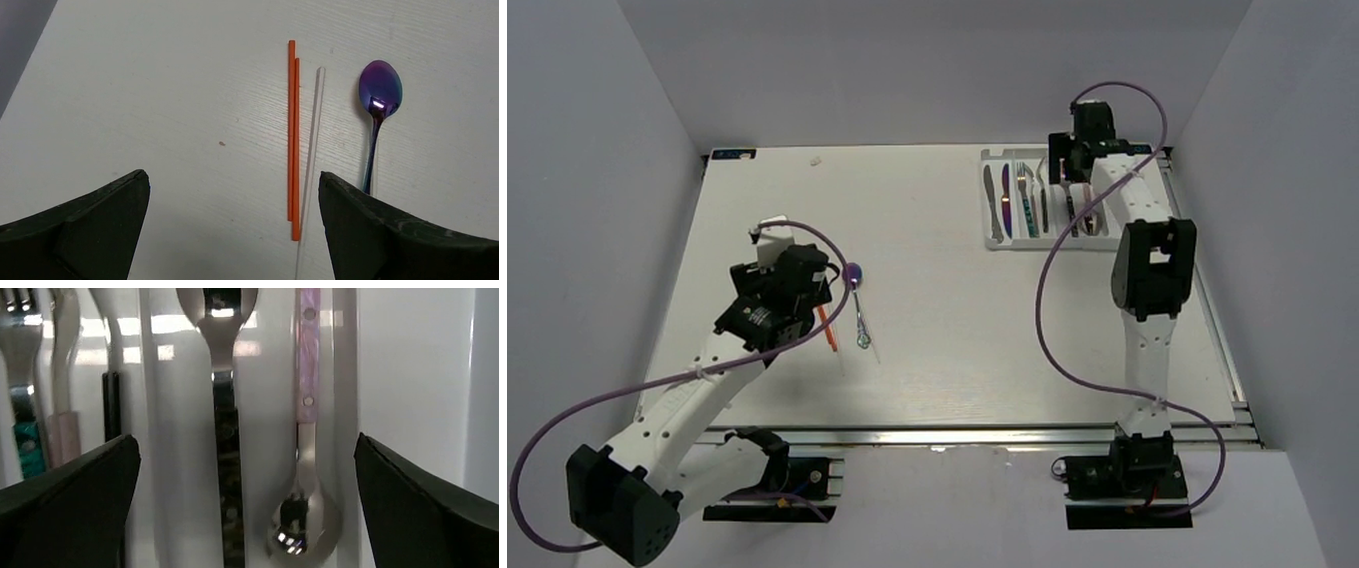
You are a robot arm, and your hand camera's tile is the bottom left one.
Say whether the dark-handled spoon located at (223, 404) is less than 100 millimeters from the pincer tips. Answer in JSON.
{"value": true}
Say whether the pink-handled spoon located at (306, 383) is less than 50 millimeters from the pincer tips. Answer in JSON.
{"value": false}
